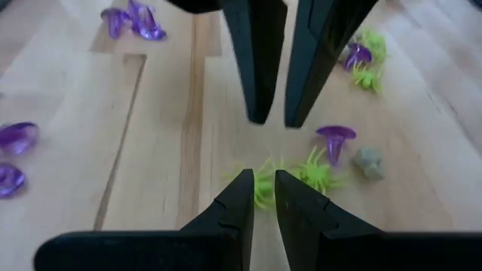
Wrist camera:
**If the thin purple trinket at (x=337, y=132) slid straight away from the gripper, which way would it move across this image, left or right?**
Right

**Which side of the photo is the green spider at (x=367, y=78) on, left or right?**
Right

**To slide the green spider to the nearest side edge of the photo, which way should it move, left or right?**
Right

